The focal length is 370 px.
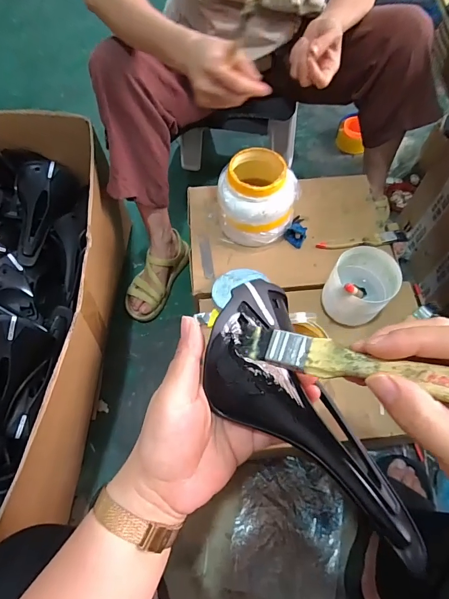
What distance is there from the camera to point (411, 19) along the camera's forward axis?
57.7 centimetres

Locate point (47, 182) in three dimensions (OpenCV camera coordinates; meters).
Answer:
(-0.382, -0.252, 0.792)

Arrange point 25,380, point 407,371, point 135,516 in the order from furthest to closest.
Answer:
point 25,380 → point 135,516 → point 407,371

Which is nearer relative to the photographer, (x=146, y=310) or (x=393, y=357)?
(x=393, y=357)

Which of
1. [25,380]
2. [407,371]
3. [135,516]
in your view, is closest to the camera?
[407,371]

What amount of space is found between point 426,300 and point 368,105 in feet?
1.483

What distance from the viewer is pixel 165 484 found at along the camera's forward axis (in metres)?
0.237

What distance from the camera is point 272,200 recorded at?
0.589 meters

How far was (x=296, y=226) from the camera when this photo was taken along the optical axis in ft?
2.120

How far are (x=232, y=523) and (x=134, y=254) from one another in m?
0.640

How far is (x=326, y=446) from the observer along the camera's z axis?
28.2 centimetres

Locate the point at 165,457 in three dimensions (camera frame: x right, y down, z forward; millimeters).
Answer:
(-38, 100, 233)

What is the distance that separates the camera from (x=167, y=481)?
0.774 feet

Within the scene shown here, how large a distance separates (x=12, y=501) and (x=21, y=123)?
67.2 centimetres

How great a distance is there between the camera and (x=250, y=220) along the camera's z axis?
1.943ft

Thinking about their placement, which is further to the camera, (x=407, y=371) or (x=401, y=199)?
(x=401, y=199)

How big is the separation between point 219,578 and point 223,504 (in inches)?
4.46

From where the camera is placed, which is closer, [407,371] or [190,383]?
[407,371]

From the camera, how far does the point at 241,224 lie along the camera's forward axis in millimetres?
609

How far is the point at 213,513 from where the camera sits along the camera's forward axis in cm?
68.4

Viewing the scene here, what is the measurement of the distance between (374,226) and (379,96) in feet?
0.803

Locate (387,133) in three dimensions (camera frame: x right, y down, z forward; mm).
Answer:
(329, -334, 741)

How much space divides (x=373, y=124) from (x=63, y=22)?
1.303 meters
